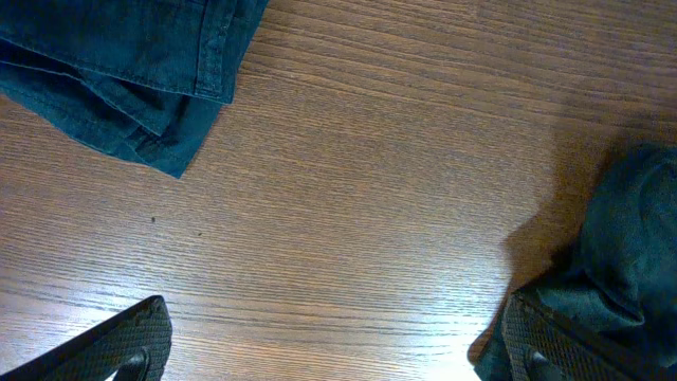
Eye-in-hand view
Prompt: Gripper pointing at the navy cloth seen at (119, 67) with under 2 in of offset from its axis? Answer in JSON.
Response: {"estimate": false}

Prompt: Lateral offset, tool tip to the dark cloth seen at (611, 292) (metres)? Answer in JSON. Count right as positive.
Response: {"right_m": 0.171}

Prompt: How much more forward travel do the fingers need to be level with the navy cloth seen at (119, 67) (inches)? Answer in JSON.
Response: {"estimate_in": 3.9}

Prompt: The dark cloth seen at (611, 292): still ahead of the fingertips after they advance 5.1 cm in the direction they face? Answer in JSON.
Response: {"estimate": true}

